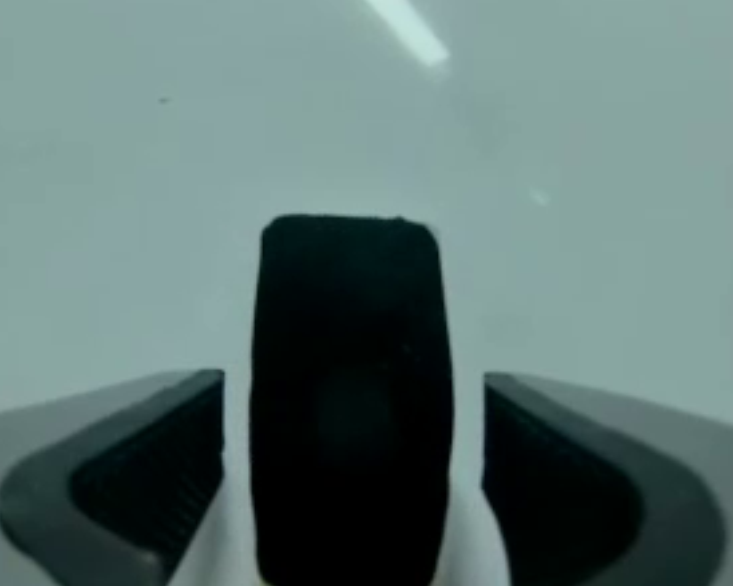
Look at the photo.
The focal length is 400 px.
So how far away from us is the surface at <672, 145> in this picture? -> 156 millimeters
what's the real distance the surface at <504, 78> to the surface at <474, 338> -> 110 millimeters
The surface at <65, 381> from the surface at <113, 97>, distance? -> 119 millimeters
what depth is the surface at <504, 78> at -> 153 millimeters
